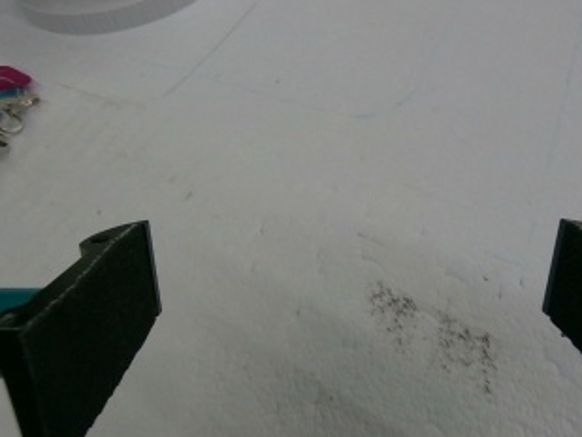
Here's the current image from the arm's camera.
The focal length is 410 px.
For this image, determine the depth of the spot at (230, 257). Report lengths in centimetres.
Depth: 17.7 cm.
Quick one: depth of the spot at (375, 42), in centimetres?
About 24.5 cm.
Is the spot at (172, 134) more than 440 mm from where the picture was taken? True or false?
false
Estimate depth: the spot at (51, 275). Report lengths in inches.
Maybe 7.2 in.
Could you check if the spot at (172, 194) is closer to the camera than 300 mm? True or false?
true
